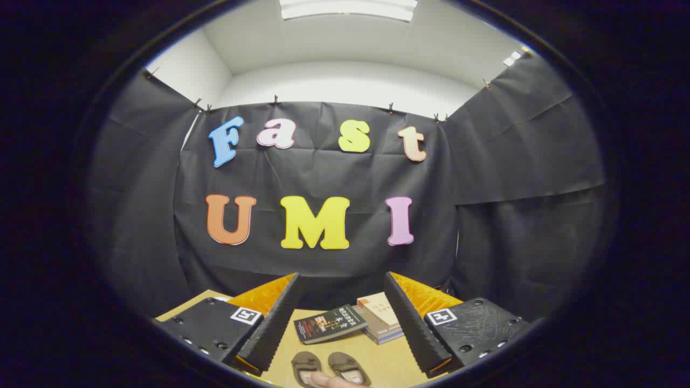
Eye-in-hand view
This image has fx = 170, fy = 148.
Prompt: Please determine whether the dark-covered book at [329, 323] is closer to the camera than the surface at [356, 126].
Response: yes

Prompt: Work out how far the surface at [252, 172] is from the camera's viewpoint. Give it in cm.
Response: 86.5 cm

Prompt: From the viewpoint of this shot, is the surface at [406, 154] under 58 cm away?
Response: no

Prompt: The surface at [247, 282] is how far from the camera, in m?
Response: 0.716 m

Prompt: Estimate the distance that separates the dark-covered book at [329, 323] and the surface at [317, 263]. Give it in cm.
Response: 38.5 cm

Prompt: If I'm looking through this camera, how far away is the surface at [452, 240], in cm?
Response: 93.3 cm

